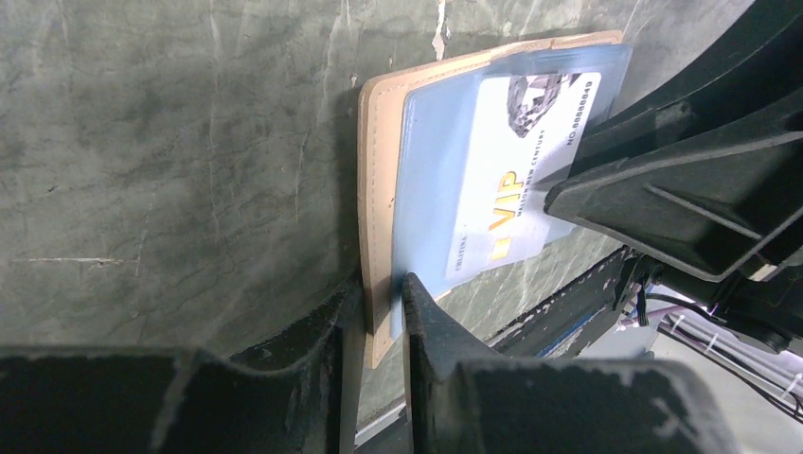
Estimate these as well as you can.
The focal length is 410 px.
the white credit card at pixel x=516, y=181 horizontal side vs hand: Right.
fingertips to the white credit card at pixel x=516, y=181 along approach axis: 3.7 cm.
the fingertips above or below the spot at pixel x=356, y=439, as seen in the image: Above.
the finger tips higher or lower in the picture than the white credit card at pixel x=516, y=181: Lower.
